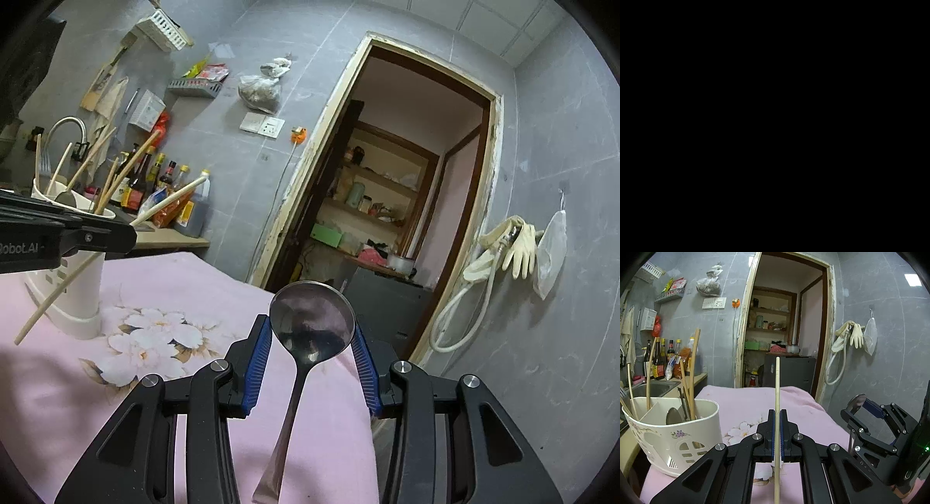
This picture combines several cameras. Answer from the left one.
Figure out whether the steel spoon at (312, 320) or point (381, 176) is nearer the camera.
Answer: the steel spoon at (312, 320)
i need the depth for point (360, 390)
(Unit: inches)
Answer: roughly 11.6 inches
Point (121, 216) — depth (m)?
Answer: roughly 0.628 meters
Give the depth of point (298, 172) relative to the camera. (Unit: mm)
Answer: roughly 837 millimeters
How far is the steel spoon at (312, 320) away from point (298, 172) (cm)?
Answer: roughly 80.5 centimeters
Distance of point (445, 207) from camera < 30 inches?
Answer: no
